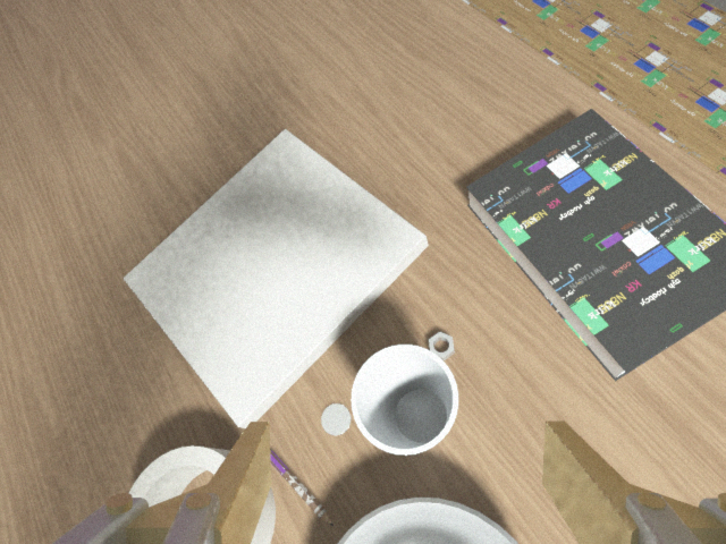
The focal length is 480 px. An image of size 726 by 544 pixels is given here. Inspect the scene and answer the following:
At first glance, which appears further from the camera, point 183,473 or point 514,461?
point 183,473

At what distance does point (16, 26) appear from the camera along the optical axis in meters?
0.748

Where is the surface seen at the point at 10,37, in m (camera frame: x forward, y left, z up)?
(0.739, 0.543, 0.361)

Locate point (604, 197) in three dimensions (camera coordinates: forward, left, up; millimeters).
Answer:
(386, -194, 60)

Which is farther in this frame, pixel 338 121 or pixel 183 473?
pixel 338 121

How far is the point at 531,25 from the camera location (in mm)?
1681

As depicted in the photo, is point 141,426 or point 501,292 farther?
point 141,426

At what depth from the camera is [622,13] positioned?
161.4cm

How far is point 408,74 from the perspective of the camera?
0.527 meters

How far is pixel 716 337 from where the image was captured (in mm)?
357

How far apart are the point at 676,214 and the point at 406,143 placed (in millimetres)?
247

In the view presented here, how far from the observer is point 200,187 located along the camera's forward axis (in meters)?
0.531

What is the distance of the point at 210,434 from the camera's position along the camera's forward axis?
0.416 m

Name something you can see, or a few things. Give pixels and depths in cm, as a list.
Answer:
- cup [404, 399]: 38.6 cm
- coin [336, 419]: 39.4 cm
- book [607, 240]: 37.1 cm
- box [272, 273]: 44.1 cm
- pencil [300, 489]: 37.5 cm
- nut [440, 338]: 39.7 cm

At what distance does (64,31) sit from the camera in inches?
28.09

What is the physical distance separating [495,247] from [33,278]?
0.496 metres

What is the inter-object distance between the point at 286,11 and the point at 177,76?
162mm

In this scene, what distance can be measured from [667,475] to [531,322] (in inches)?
5.39
